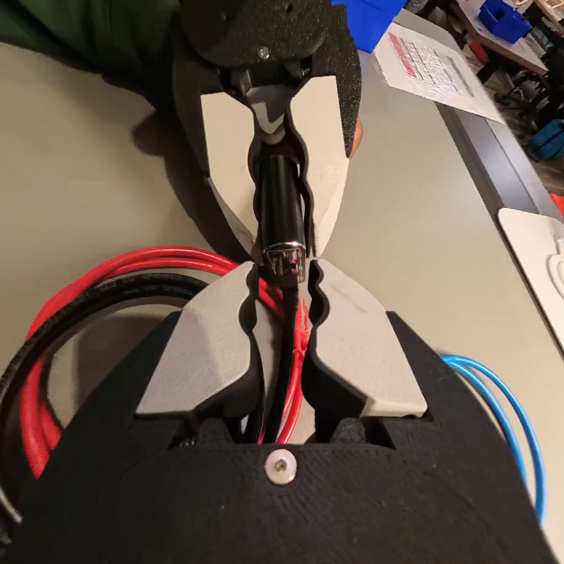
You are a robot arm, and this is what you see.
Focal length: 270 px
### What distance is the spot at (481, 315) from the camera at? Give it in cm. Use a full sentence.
From the lens, the spot at (481, 315) is about 26.1 centimetres away.

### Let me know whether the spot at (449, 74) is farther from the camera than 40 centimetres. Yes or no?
yes

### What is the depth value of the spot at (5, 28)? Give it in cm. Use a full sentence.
In camera coordinates, the spot at (5, 28) has a depth of 19.6 centimetres.

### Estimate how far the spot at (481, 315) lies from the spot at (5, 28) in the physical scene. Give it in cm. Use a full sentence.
The spot at (5, 28) and the spot at (481, 315) sit about 45.6 centimetres from each other.

